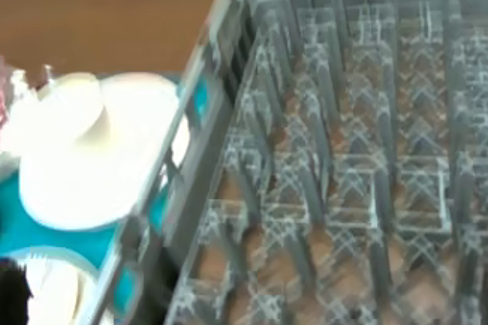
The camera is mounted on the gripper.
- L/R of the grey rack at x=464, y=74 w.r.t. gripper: right
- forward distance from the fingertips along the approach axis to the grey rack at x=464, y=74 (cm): 35.8
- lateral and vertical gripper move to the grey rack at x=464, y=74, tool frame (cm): right: 19.7 / down: 9.0
